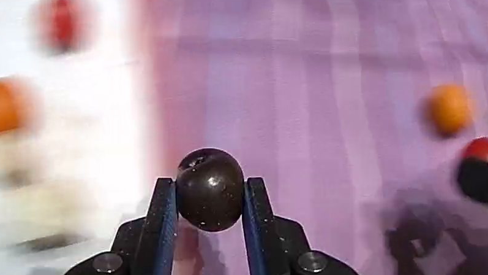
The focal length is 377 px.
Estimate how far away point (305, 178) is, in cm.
20.2
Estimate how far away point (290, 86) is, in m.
0.23
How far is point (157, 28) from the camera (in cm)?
24.5
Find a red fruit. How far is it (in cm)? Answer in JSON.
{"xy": [62, 21], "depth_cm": 20.6}
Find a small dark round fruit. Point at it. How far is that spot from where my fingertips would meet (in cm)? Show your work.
Where the fingertips would meet: at (209, 189), depth ≈ 13.1 cm
Small dark round fruit: at (211, 190), depth ≈ 12.3 cm
Ahead = object depth − fingertip depth = 12.3 − 13.1 = -0.8 cm
Right of the fingertips ≈ 0.0 cm
Down from the fingertips ≈ -0.1 cm
Total distance = √(ahead² + right² + down²) = √((-0.8)² + 0.0² + (-0.1)²) = 0.8 cm
